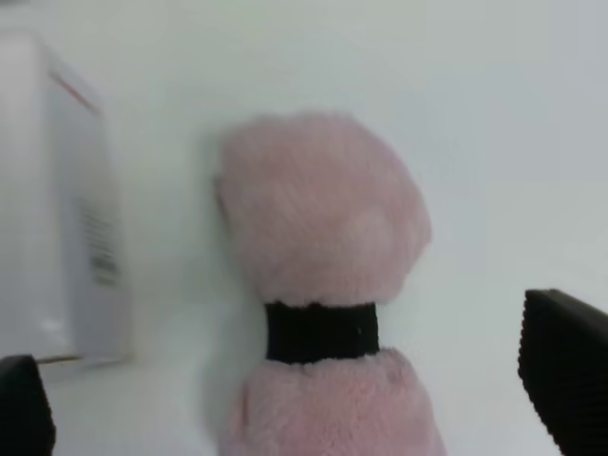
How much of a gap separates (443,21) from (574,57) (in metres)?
0.080

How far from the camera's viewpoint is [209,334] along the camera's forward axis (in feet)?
1.030

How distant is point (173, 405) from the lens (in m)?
0.309

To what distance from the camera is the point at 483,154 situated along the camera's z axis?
332 mm

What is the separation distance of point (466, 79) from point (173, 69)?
17.5 cm

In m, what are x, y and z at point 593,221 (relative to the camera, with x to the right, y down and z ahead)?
(0.164, -0.005, 0.326)

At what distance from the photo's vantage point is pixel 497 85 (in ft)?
1.114

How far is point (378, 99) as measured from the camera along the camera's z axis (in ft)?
1.111

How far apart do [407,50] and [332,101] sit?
0.055 metres

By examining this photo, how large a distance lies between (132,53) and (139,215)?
0.329ft

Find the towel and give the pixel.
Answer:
(323, 229)

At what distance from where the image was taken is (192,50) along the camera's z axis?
34.7cm

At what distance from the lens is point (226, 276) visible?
31.9cm

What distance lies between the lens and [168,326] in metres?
0.315

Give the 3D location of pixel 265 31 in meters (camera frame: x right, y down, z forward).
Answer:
(-0.022, -0.121, 0.349)
